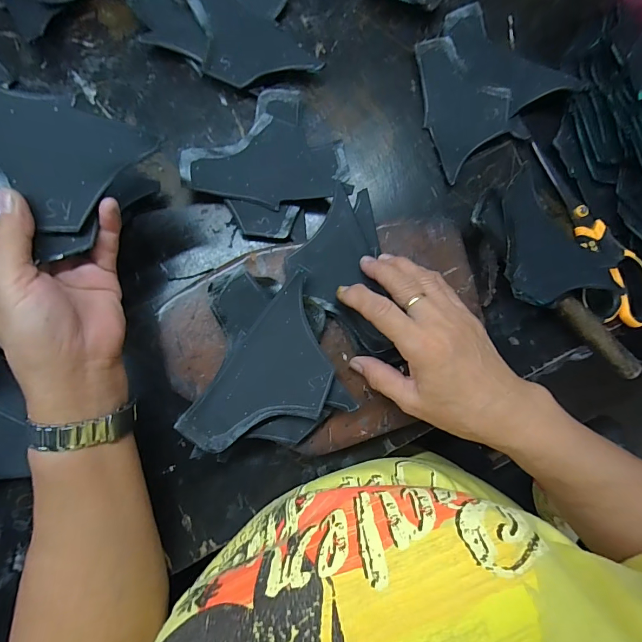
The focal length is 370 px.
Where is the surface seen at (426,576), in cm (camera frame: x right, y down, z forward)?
(5.3, 12.9, 18.8)

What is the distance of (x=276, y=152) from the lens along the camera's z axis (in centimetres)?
33.5

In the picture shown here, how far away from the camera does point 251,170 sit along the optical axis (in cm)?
33.1

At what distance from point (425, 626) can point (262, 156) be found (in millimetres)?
345

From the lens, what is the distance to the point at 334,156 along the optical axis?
34.1cm

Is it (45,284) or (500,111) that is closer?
(45,284)

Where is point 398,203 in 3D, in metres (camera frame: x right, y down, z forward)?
(0.074, -0.112, 0.353)

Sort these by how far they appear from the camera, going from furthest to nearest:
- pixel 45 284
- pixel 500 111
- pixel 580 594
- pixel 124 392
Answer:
pixel 500 111, pixel 124 392, pixel 45 284, pixel 580 594

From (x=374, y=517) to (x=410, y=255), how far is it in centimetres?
21.2

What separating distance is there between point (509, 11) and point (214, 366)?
1.545 ft

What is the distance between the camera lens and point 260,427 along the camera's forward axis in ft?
0.95

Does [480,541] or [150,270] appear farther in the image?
[150,270]

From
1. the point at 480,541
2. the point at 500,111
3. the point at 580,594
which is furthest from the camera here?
the point at 500,111

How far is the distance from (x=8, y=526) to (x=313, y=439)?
247 millimetres

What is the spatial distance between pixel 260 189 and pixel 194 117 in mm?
93

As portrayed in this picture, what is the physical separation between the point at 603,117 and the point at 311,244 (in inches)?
12.04

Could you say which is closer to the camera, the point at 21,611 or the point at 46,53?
the point at 21,611

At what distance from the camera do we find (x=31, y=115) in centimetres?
22.4

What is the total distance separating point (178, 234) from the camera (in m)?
0.33

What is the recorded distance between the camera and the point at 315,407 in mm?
287

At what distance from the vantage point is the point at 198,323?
30.4cm

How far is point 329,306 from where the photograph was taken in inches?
12.09

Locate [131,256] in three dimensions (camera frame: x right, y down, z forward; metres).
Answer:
(-0.164, -0.056, 0.323)
